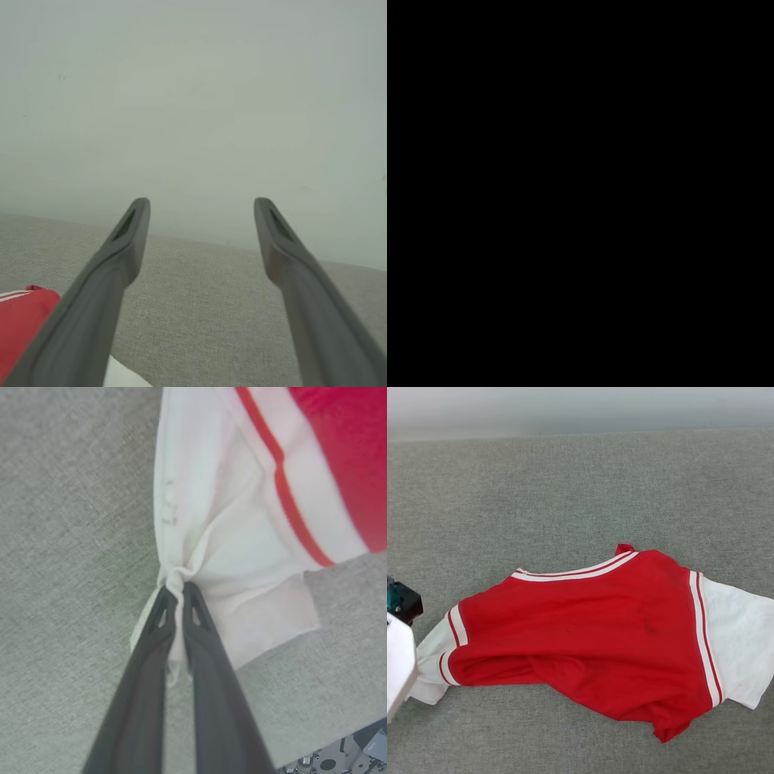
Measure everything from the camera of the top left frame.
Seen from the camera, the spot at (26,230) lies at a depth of 0.43 m.
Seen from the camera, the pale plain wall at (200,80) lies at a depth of 0.51 m.
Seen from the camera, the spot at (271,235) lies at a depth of 0.08 m.
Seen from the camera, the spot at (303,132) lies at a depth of 0.51 m.
